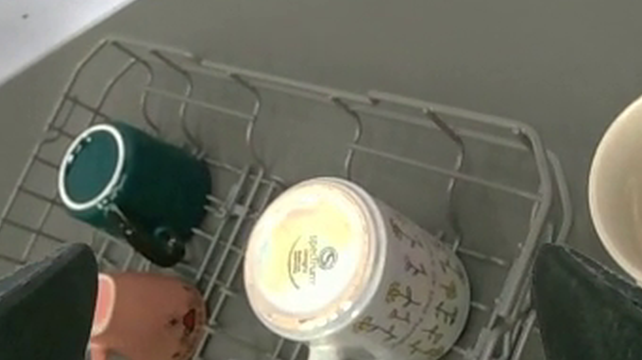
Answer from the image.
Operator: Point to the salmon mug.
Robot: (146, 332)
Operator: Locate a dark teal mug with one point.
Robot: (135, 181)
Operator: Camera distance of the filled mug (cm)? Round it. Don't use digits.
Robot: can't see any filled mug
